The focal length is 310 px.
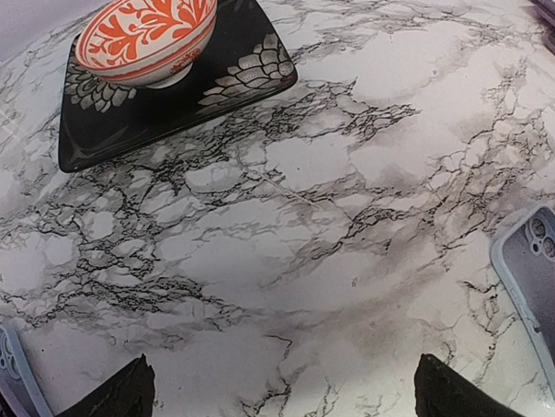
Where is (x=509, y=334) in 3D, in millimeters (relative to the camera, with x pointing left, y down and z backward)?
(-156, 83, -156)

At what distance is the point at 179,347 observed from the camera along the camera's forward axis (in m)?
0.169

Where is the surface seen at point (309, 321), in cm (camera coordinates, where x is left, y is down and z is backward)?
(-1.8, 6.5, -17.1)

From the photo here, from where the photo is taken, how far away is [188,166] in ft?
0.700

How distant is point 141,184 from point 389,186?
0.174 m

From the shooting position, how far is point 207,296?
18.0cm

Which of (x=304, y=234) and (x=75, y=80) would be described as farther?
(x=75, y=80)

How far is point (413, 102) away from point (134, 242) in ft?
0.770

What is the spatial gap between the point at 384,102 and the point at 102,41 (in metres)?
0.238

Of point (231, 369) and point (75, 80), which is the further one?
point (75, 80)

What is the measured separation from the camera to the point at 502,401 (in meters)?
0.139

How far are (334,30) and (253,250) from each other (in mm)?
218

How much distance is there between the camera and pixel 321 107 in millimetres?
225

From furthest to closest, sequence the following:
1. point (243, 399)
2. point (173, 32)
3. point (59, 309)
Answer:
point (173, 32) → point (59, 309) → point (243, 399)

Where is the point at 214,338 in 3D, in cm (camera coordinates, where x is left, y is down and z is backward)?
(3.8, 7.7, -17.1)

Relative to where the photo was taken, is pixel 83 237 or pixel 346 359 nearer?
pixel 346 359

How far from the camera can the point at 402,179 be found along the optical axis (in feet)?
0.657

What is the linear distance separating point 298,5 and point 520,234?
29.6 cm

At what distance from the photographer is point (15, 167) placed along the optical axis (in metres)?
0.231

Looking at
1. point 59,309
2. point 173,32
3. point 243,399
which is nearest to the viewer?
point 243,399

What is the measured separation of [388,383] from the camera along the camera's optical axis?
154mm

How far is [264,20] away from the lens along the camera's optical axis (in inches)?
9.32

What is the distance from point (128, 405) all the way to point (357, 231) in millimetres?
157
